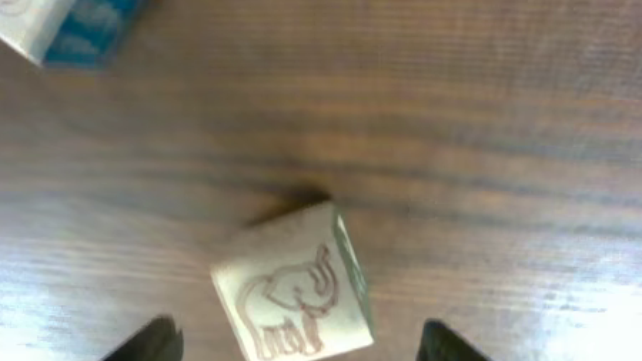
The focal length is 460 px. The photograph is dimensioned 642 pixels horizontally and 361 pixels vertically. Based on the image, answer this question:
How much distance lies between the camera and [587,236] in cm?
13.1

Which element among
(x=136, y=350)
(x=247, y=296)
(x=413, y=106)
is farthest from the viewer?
(x=413, y=106)

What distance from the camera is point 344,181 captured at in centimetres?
13.1

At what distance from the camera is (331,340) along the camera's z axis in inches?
4.22

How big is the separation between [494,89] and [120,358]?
107 mm

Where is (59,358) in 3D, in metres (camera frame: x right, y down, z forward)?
(-0.086, 0.059, 0.148)

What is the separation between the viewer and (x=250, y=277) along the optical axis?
106mm

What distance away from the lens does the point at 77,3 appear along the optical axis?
0.333 feet

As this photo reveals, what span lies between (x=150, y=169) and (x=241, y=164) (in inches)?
1.08

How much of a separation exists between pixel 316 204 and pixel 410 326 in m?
0.046

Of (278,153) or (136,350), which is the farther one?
(278,153)

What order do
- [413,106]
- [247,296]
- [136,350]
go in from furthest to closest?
[413,106] > [247,296] > [136,350]

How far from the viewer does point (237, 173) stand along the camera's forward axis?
132 mm

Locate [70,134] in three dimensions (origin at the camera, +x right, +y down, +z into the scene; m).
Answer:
(-0.074, -0.014, 0.133)

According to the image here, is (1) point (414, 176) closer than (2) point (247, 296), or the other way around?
(2) point (247, 296)

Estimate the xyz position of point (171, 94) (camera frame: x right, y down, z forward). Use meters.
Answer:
(-0.042, -0.024, 0.129)

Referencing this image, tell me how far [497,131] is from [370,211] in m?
0.040

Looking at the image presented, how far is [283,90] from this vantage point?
12.7cm

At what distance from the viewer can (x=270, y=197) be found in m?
0.133

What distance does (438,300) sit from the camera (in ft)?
0.449

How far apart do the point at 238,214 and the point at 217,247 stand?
1.2cm

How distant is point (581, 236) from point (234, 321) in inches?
3.79
